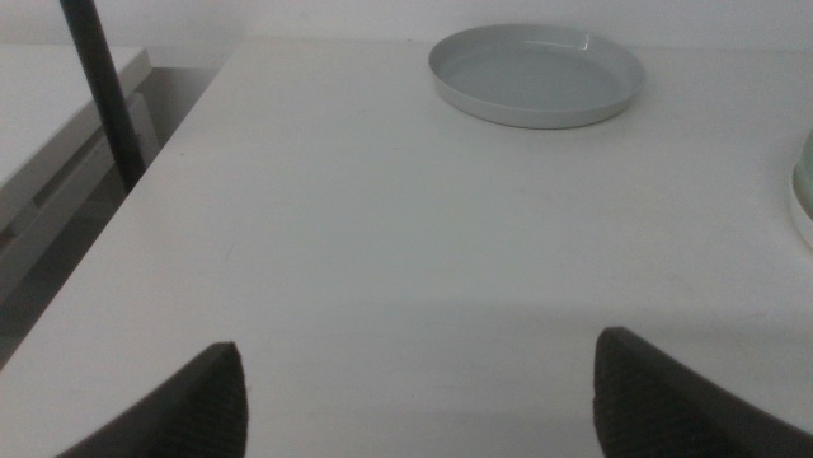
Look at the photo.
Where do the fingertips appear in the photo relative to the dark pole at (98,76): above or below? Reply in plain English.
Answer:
In the photo, the fingertips are below the dark pole at (98,76).
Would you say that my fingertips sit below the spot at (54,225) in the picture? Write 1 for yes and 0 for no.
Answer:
1.
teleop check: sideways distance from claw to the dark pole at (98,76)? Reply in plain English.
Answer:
Compared with the fingertips, the dark pole at (98,76) sits off to the side by 20.1 centimeters left.
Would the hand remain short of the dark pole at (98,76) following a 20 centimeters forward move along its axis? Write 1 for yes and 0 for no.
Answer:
1
